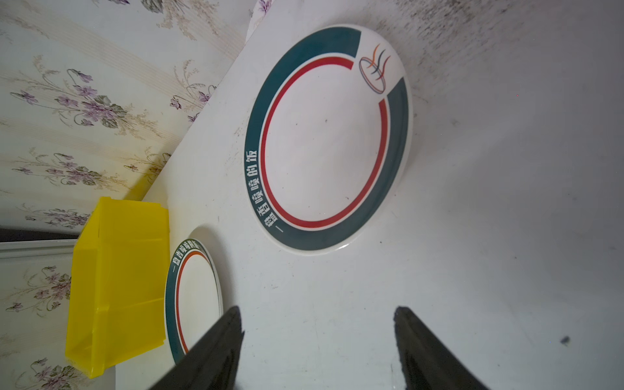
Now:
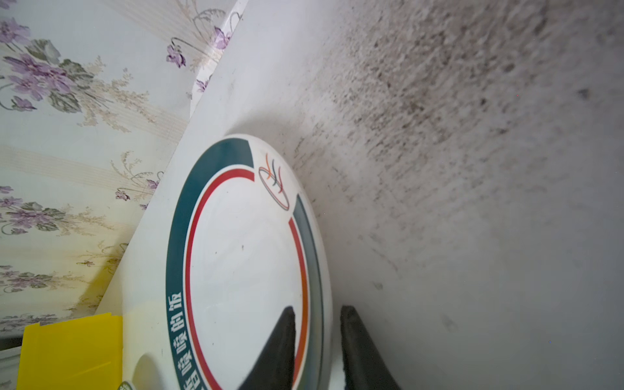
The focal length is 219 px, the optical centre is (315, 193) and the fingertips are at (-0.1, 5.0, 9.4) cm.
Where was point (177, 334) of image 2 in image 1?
[251, 178]
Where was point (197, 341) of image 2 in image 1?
[267, 185]
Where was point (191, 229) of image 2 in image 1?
[272, 108]
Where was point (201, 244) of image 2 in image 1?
[281, 118]
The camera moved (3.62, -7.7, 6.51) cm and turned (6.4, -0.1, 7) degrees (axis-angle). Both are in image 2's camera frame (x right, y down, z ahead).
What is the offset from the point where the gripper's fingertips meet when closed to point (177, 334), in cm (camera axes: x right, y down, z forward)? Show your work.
Same point in image 1: (251, 178)
Lens distortion: small, but non-square pixels can throw off triangulation
Depth ≈ 17.0 cm
Right of the camera ≈ -10.8 cm
Down from the camera ≈ 10.3 cm
Offset = (right, down, depth) - fingertips = (-10.8, 10.3, 17.0) - (-0.1, 5.0, 9.4) = (-10.7, 5.3, 7.6) cm
Between the fingers? no
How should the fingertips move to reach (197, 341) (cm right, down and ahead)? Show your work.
Same point in image 1: (267, 185)
Lens distortion: small, but non-square pixels can throw off triangulation
Depth ≈ 16.4 cm
Right of the camera ≈ -9.0 cm
Down from the camera ≈ 10.4 cm
Offset = (right, down, depth) - fingertips = (-9.0, 10.4, 16.4) - (-0.1, 5.0, 9.4) = (-8.9, 5.4, 7.0) cm
Between the fingers? no
